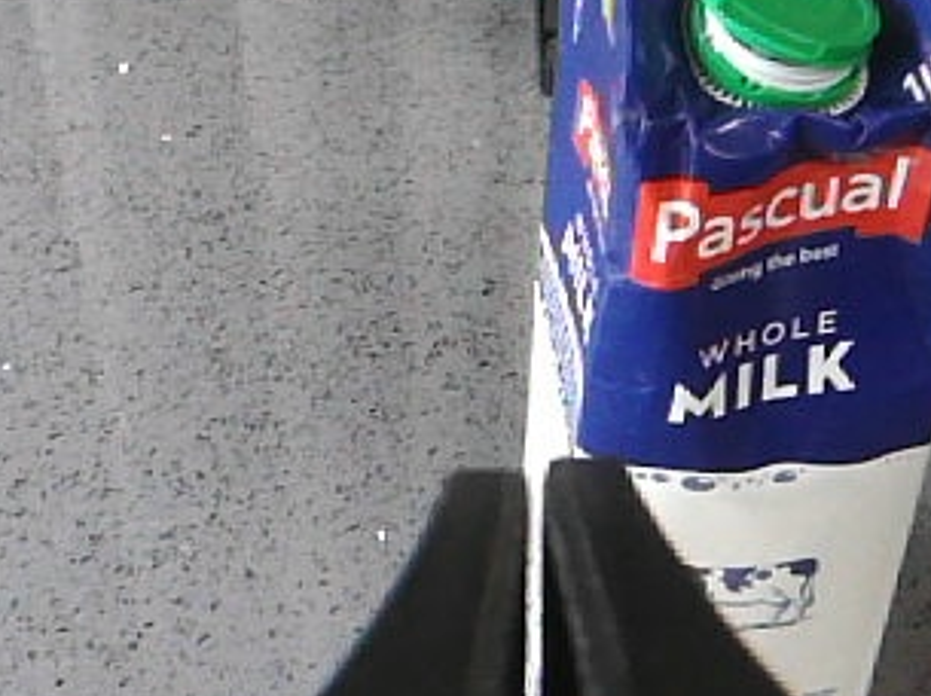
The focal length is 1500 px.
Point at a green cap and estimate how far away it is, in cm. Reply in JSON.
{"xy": [782, 19], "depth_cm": 23.8}
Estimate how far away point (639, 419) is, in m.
0.27
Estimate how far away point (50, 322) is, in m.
0.46
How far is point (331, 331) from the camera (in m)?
0.46
